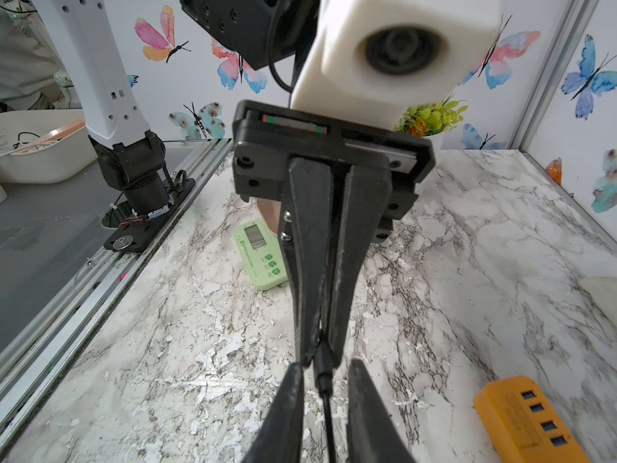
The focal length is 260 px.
For this image, determine the depth of the spot at pixel (450, 315). A rough figure will do.
=> Estimated at 311 millimeters.
Which one is closer to the lens, the spot at pixel (479, 126) or the spot at pixel (32, 131), in this image?
=> Should be the spot at pixel (479, 126).
the depth at the spot at pixel (48, 436)? A rough figure will do.
=> The spot at pixel (48, 436) sits about 265 millimeters away.
farther from camera: the spot at pixel (105, 57) or the spot at pixel (69, 129)?
=> the spot at pixel (69, 129)
